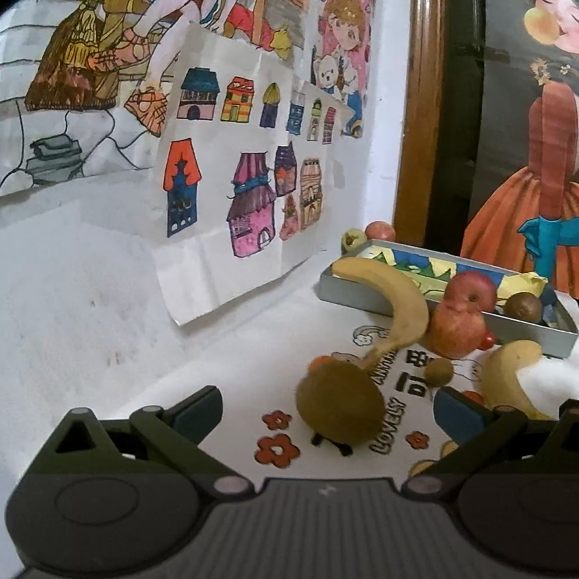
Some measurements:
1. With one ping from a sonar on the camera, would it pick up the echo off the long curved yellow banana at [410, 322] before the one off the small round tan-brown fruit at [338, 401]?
No
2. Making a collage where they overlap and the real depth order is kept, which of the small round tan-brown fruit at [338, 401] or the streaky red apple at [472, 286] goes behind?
The streaky red apple
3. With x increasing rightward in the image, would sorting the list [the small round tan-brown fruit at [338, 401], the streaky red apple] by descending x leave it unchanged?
No
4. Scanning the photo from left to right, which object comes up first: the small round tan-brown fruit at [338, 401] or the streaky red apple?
The small round tan-brown fruit
